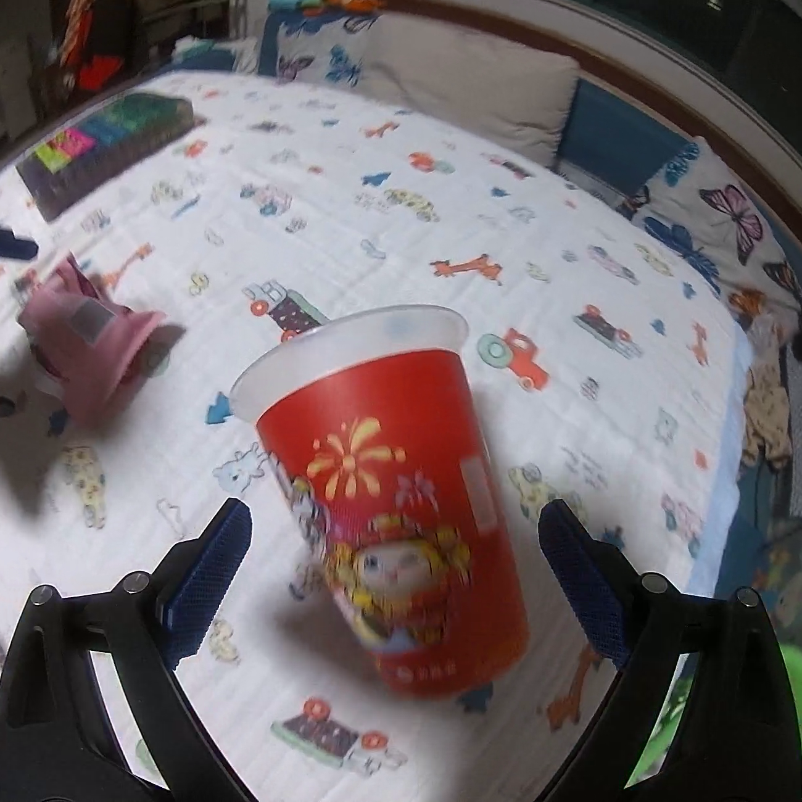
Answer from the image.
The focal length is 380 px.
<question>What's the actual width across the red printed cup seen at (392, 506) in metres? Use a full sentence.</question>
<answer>A gripper closing on the red printed cup seen at (392, 506) needs an opening of about 0.059 m.</answer>
